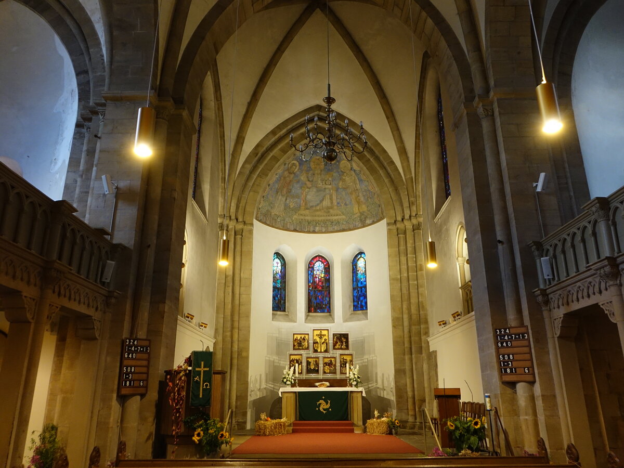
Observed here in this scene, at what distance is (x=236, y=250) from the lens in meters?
20.3

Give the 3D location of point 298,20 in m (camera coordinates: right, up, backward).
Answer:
(-0.45, 7.03, -16.73)

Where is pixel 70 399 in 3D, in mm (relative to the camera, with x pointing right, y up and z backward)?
(-4218, -2889, -8914)

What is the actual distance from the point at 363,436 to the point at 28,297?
1118 cm

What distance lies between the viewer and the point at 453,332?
1420 centimetres

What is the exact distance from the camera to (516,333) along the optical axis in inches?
372

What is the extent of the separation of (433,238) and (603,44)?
24.2ft

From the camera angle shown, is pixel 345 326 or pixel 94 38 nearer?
pixel 94 38

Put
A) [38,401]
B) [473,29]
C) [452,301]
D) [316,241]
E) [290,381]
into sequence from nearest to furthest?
[38,401] < [473,29] < [452,301] < [290,381] < [316,241]

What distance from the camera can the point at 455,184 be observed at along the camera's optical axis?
1352 cm

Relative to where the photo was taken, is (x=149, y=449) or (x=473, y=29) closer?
(x=149, y=449)

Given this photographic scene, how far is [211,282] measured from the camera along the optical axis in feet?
57.5

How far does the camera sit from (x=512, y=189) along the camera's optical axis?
1021 cm

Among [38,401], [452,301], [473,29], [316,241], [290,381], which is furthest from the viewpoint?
[316,241]

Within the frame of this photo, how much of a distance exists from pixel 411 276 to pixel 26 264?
15032 millimetres

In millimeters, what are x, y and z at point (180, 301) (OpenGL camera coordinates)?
(-3488, -1789, -13531)

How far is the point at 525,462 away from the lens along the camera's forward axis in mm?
6500

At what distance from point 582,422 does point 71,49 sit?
1335 cm

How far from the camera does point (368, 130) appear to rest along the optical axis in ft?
65.8

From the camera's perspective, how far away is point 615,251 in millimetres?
7414

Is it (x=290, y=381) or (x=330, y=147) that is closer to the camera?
(x=330, y=147)

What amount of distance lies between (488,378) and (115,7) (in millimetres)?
10974

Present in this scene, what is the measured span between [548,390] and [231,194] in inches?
558
